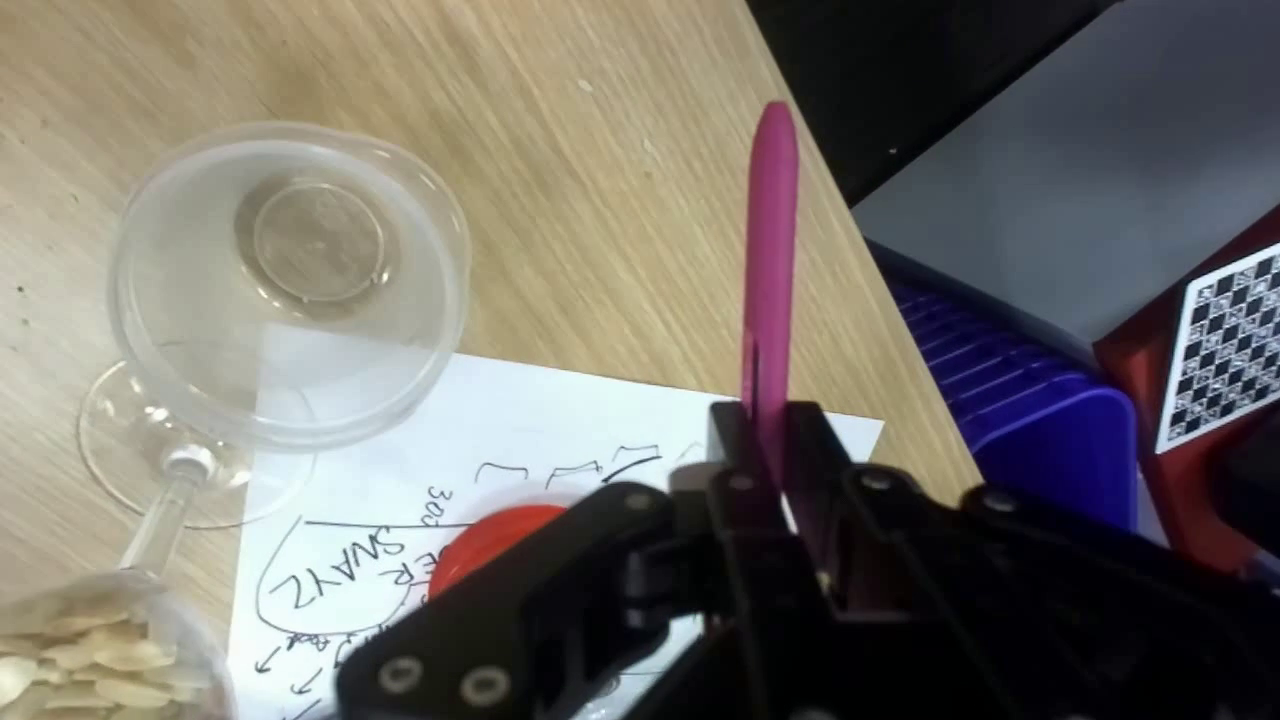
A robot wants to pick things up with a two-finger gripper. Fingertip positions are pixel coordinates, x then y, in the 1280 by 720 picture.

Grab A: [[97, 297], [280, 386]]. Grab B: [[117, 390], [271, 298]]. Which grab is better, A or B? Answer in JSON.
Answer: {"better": "B", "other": "finger_hits_object"}

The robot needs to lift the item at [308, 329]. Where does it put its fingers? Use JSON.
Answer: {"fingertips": [[338, 255], [535, 266]]}

